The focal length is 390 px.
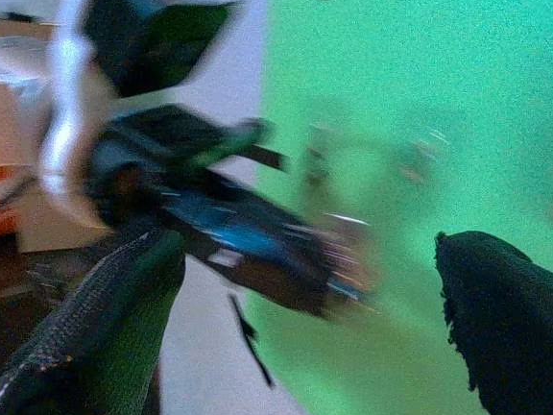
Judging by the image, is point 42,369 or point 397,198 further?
point 397,198

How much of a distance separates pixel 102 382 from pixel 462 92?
9.49 inches

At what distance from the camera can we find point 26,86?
0.16 meters

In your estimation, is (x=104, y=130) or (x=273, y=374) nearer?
(x=104, y=130)

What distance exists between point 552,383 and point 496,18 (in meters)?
0.21

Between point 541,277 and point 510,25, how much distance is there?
190mm

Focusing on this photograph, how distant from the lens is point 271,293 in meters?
0.13

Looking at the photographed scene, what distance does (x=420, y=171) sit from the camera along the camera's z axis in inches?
10.24

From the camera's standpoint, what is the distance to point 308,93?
1.098 feet

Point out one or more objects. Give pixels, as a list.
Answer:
- key (346, 257)

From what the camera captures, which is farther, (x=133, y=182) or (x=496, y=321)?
(x=133, y=182)

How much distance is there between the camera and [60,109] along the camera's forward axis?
0.458 ft

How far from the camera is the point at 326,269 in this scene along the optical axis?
12.5cm

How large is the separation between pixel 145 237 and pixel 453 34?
226mm

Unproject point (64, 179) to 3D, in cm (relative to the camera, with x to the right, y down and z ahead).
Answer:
(-7.9, -1.0, 14.4)

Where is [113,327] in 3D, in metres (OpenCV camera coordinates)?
(-0.027, 0.020, 0.064)

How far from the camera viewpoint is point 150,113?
0.15 meters

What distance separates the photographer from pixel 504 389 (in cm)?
7.4
